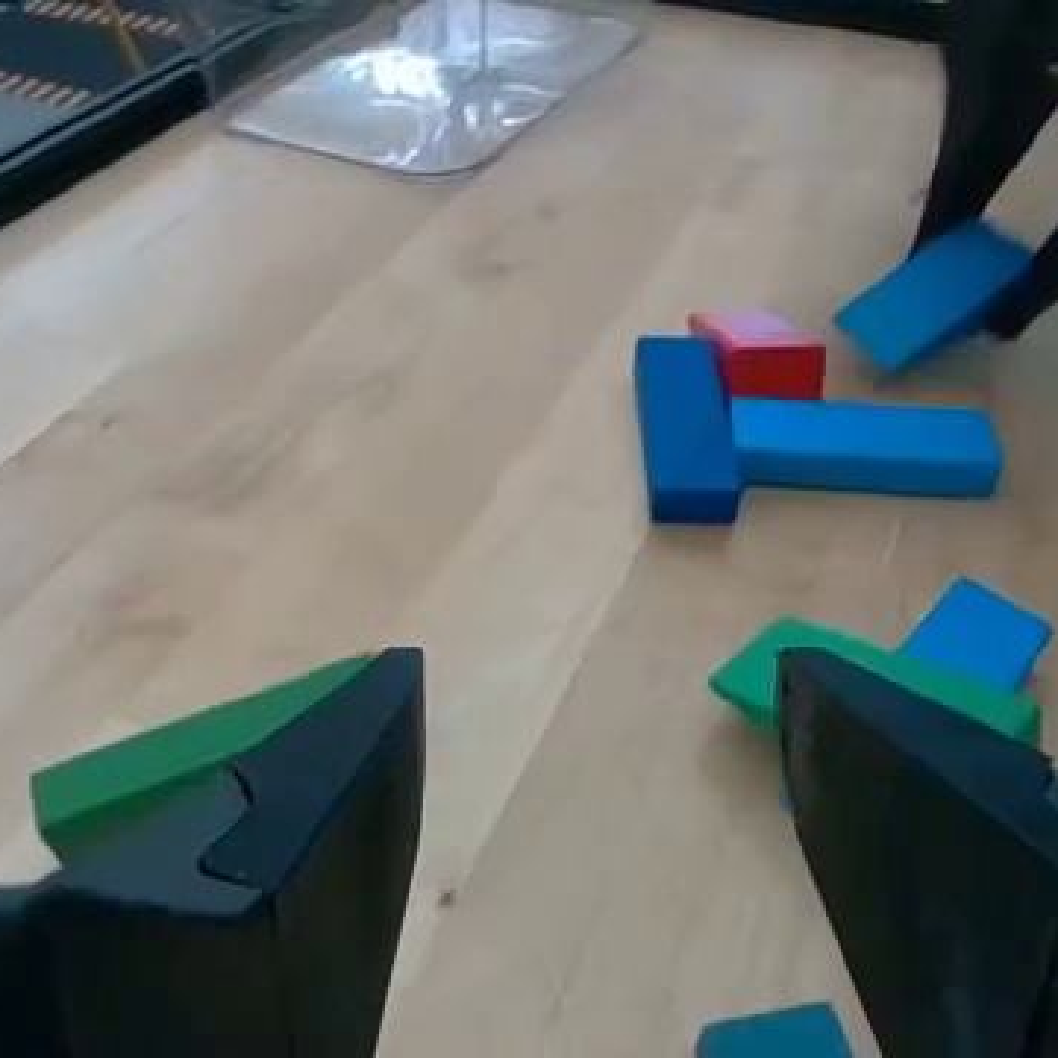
Which direction of camera yaw, right or left, would bring the blue block near (930, 298) closer to the middle of the image? right
To stop the blue block near (930, 298) from being pushed sideways into the green block near (101, 789), which side of the blue block near (930, 298) should a stopper go on, right or left, as the camera sees it? left
If a background remover erased everything farther away than the nearer of the blue block near (930, 298) and the green block near (101, 789), would the blue block near (930, 298) survive? no
